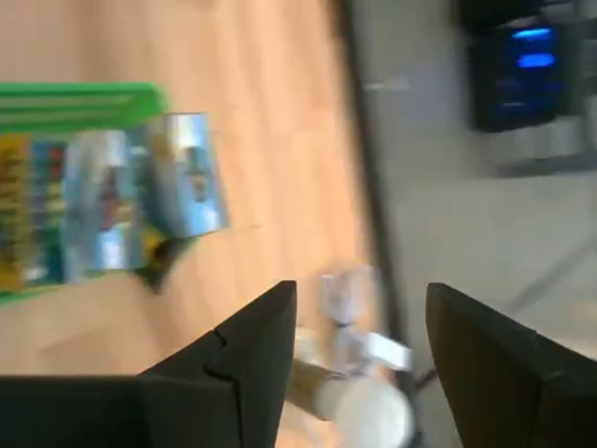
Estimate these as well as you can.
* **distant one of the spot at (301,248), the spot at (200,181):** the spot at (301,248)
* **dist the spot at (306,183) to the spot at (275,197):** 4.3 cm
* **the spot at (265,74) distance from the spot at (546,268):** 327.4 cm
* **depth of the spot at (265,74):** 39.5 cm
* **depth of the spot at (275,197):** 40.1 cm
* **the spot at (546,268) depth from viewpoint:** 296.9 cm
